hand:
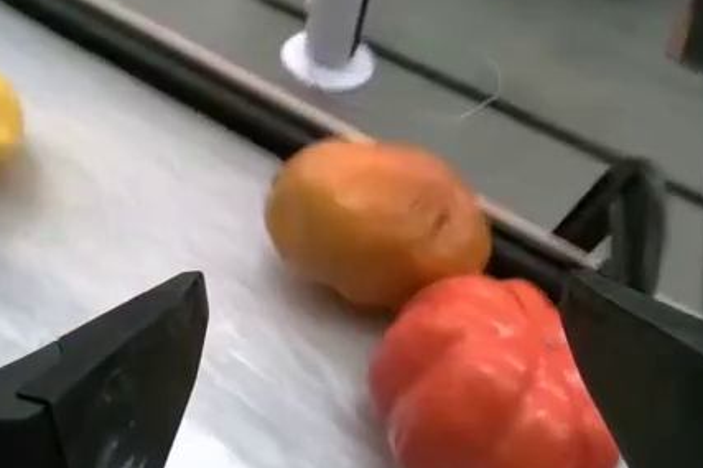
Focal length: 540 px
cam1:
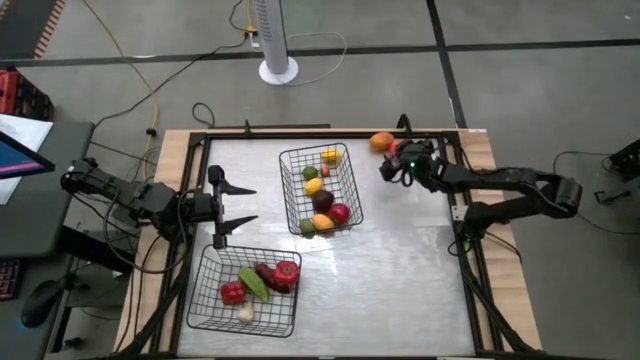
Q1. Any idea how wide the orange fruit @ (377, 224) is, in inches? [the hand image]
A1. 3.5

